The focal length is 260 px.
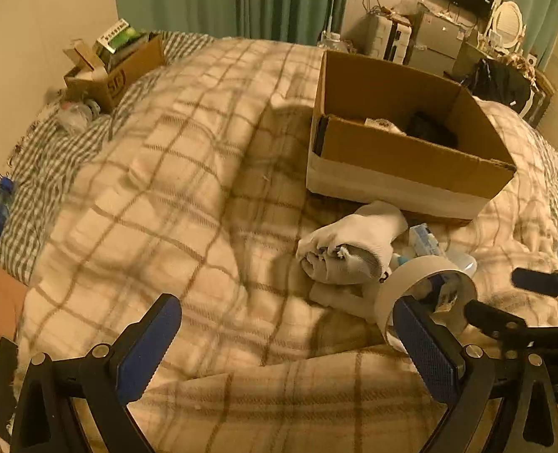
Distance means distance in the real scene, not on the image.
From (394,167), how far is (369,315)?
12.7 centimetres

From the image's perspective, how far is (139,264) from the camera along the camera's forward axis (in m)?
0.18

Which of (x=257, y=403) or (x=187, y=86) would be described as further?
(x=187, y=86)

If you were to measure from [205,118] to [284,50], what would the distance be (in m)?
0.29

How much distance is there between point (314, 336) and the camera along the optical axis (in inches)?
7.59

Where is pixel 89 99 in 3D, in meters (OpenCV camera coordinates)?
(-0.379, -0.247, 0.357)

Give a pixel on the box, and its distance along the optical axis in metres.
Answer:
(405, 155), 0.186 metres

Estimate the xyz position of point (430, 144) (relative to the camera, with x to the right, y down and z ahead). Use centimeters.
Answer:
(12.0, -6.5, 17.1)

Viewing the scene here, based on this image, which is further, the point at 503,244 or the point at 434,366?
the point at 503,244

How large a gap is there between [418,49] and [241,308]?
217.3 centimetres

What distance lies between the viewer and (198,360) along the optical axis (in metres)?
0.18

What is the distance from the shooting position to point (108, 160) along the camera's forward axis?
21.9 cm

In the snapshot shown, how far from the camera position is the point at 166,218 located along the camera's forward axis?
212mm

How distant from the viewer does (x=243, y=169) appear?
28.7 cm

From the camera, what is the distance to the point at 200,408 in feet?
0.48

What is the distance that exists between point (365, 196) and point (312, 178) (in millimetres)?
55

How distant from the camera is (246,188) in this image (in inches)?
10.90

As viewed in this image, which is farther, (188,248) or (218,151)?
(218,151)
